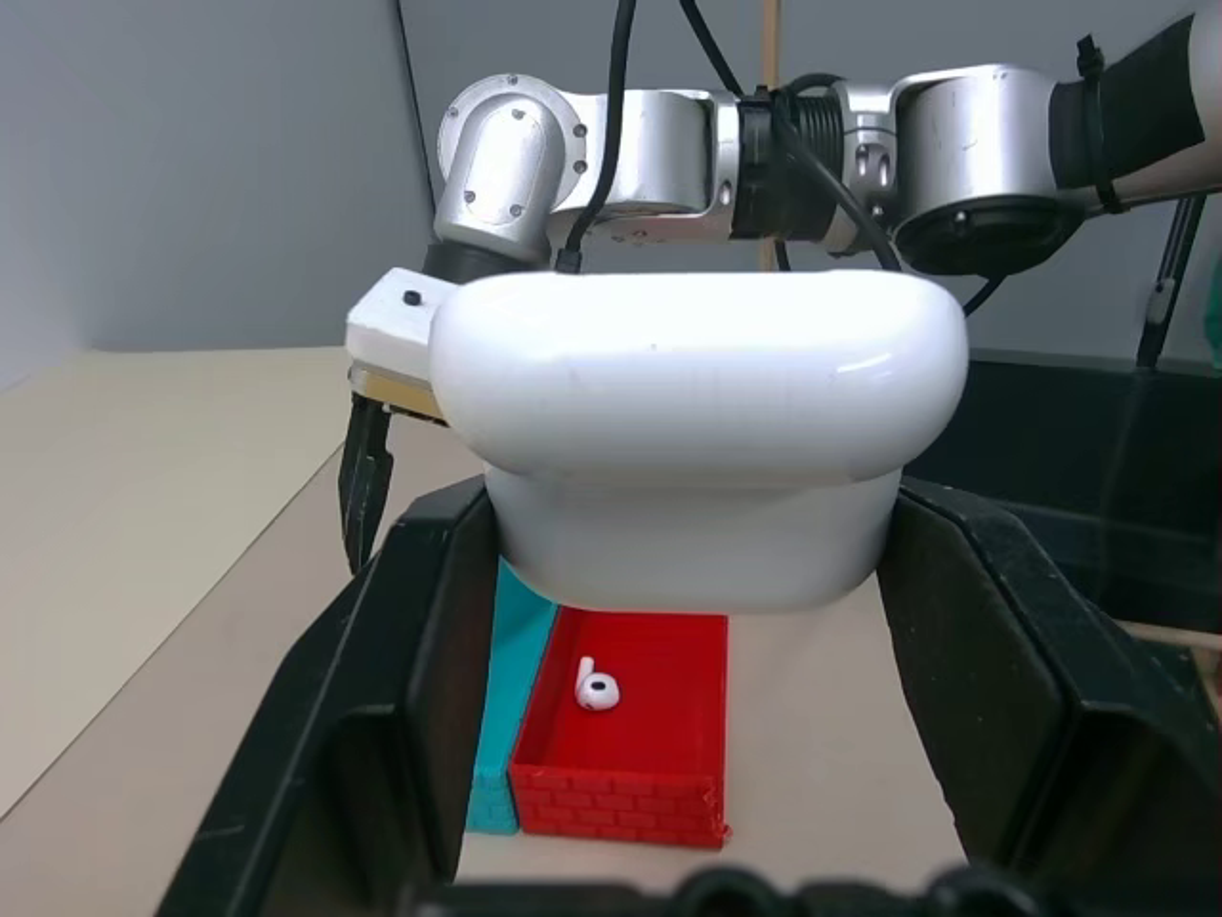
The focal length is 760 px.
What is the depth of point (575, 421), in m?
0.07
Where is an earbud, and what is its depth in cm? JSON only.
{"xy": [596, 686], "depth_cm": 30.2}
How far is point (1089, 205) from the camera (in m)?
0.29
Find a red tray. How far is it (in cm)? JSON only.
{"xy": [663, 793], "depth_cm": 23.8}
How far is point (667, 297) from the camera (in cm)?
7.4
